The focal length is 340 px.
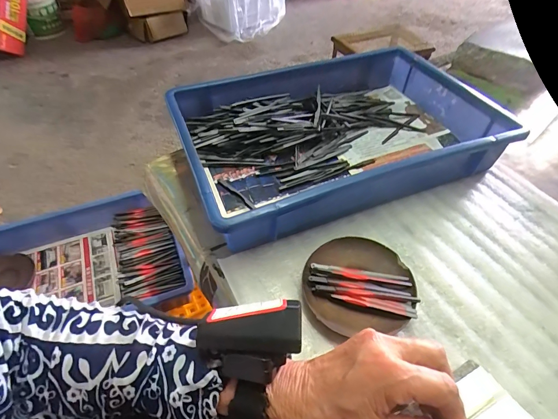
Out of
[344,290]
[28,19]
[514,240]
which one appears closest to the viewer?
[344,290]

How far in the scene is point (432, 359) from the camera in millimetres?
226

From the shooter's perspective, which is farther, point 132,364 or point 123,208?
point 123,208

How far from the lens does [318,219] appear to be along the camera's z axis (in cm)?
40.5

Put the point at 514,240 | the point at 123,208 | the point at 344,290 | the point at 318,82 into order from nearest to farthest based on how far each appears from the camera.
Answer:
the point at 344,290, the point at 514,240, the point at 318,82, the point at 123,208

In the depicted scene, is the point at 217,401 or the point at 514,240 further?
the point at 514,240

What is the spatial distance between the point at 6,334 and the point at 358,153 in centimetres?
44.8

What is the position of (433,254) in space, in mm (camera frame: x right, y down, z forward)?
(181, 53, 393)

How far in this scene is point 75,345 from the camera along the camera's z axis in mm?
238

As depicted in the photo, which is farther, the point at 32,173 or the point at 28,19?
the point at 28,19

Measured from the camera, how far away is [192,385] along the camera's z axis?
0.220 meters

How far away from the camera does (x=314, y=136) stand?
1.650ft

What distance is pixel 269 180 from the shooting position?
470 mm

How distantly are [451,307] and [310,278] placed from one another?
0.492 feet

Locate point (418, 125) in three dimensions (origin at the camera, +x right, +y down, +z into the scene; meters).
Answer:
(0.232, -0.139, 0.555)

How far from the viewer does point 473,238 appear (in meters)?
0.407

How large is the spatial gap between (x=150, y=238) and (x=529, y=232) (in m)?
0.652

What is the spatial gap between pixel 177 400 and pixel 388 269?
9.57 inches

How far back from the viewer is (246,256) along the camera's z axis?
0.393m

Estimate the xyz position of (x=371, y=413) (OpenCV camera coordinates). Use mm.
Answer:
(57, 125, 205)

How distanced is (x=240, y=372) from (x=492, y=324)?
0.879ft

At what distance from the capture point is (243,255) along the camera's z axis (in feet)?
1.290

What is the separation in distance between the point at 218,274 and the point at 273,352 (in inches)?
6.93
